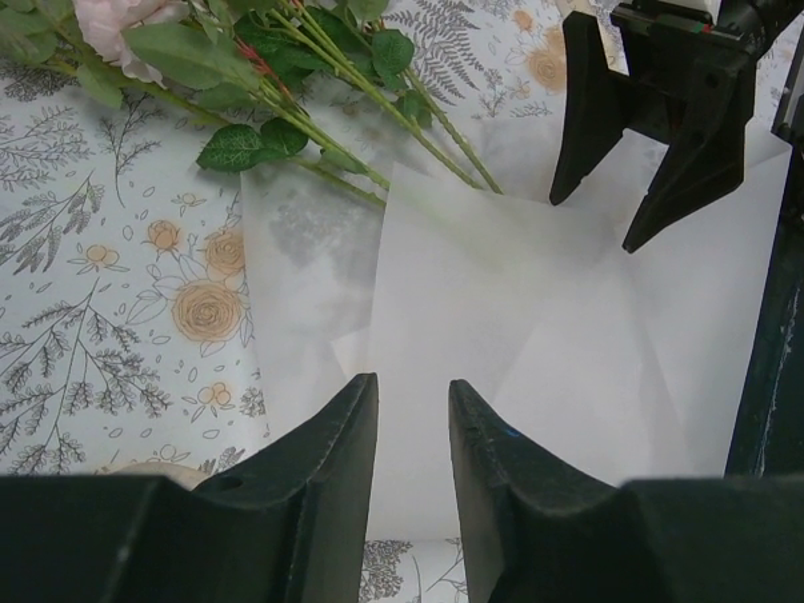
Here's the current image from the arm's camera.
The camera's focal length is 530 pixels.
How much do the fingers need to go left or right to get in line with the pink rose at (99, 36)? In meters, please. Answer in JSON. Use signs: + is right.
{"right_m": -0.175}

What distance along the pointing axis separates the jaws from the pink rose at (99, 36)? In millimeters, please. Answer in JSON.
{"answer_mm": 222}

